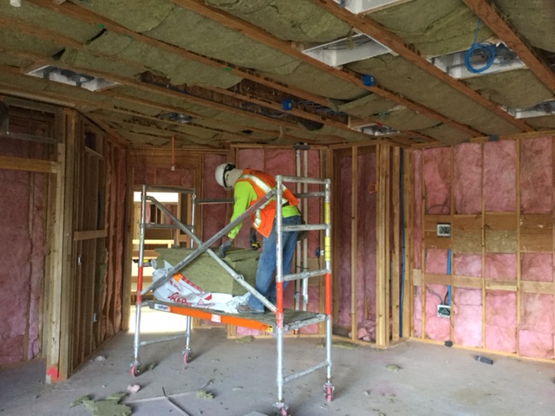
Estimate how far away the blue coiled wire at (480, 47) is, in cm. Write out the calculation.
Opposite edges: (479, 20), (464, 64)
Physical size ≈ 29.2 cm
Apparent size = √((479 − 464)² + (64 − 20)²) = 46 px
Focal length ≈ 450 px
Distance = focal length × physical size ÷ apparent size = 450 × 29.2 ÷ 46 = 285.7 cm
